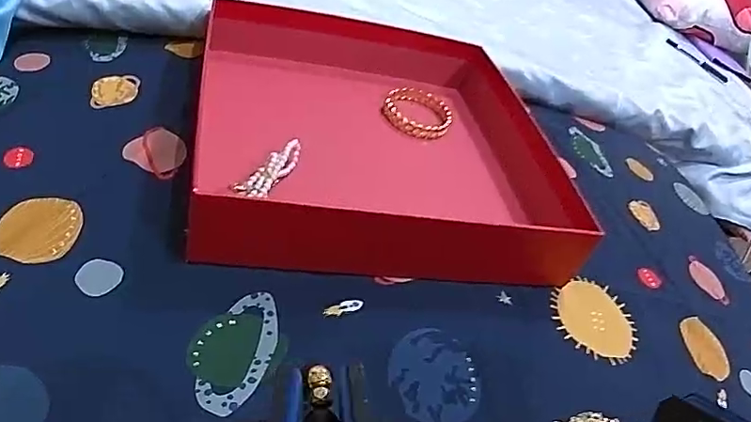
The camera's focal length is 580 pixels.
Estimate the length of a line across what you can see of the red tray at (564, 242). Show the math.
Physical span ≈ 25.4 cm
Edge pixels: (193, 129), (561, 160)
Span in pixels = √((561 − 193)² + (160 − 129)²) = 369 px
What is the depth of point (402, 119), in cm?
43.7
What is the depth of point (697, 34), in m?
0.960
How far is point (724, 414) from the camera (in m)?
0.172
